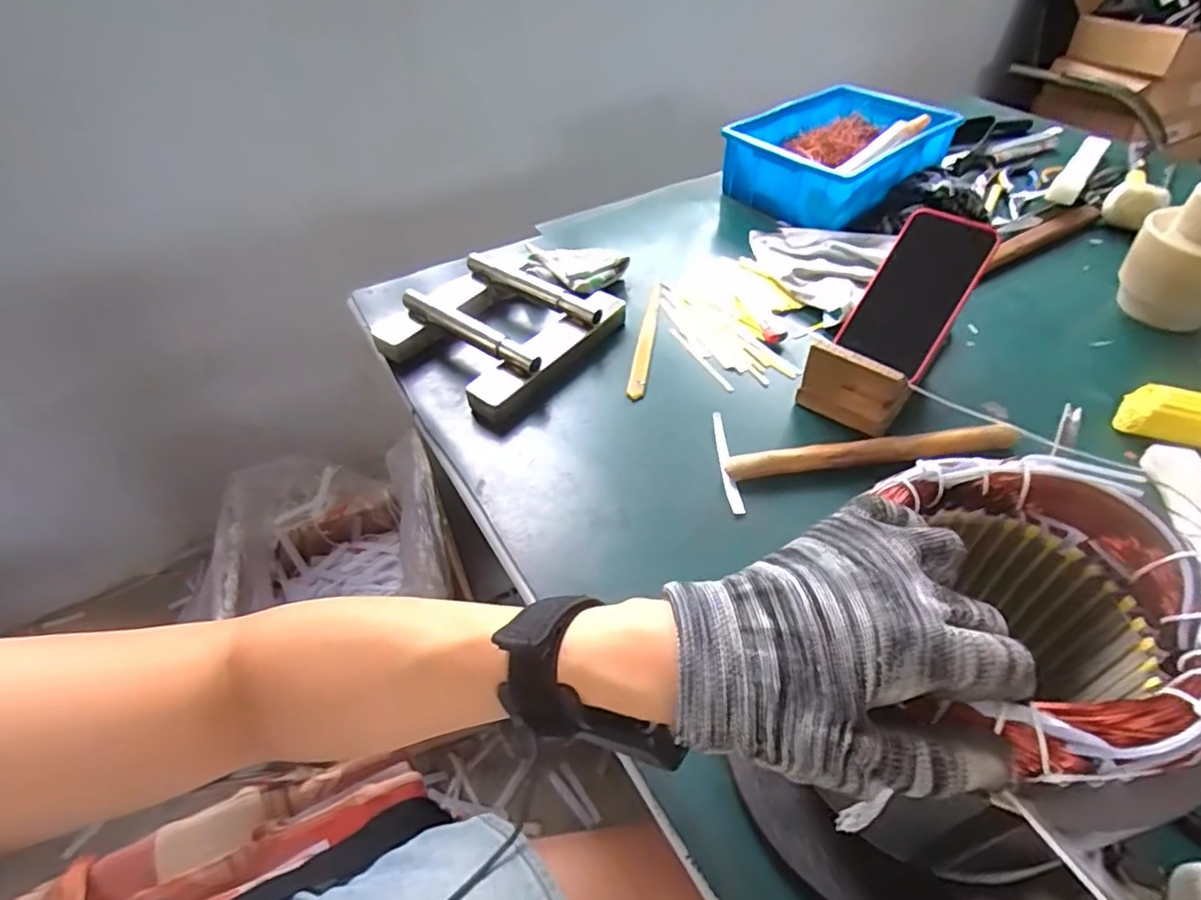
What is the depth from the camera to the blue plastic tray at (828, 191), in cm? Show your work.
Opposite edges: (733, 199), (959, 113)
Real size parallel to the image plane ≈ 33.7 cm
Size in pixels = sqrt((959 - 733)^2 + (199 - 113)^2) = 242 px
Focal length ≈ 610 px
Depth = focal length * real size / size in pixels = 610 * 33.7 / 242 = 84.9 cm
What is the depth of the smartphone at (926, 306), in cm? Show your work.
Opposite edges: (959, 217), (876, 362)
Real size parallel to the image plane ≈ 15.4 cm
Size in pixels = sqrt((959 - 876)^2 + (362 - 217)^2) = 167 px
Depth = focal length * real size / size in pixels = 610 * 15.4 / 167 = 56.3 cm
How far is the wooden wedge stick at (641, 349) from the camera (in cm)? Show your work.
Opposite edges: (659, 283), (633, 401)
Real size parallel to the image plane ≈ 12.7 cm
Size in pixels = sqrt((659 - 633)^2 + (401 - 283)^2) = 121 px
Depth = focal length * real size / size in pixels = 610 * 12.7 / 121 = 64.0 cm
